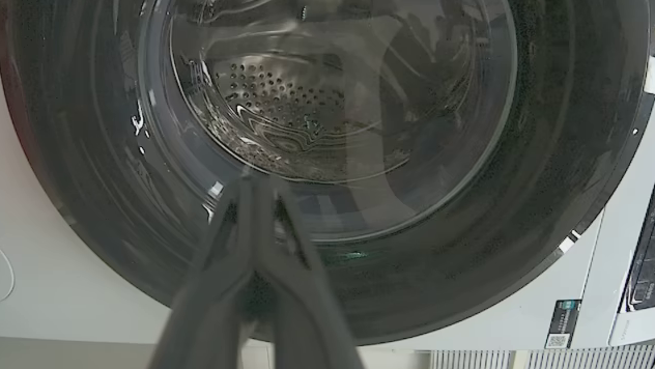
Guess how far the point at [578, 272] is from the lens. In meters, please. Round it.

0.47

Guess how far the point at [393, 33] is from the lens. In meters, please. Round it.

0.36

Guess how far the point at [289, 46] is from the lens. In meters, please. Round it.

0.37

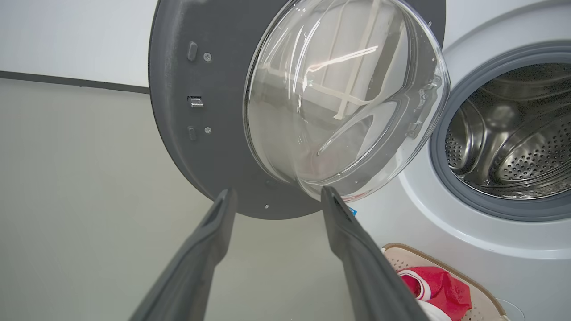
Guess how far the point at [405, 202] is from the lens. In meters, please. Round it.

0.51

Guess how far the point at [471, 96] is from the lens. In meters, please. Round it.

0.39

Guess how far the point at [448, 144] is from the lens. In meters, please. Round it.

0.44

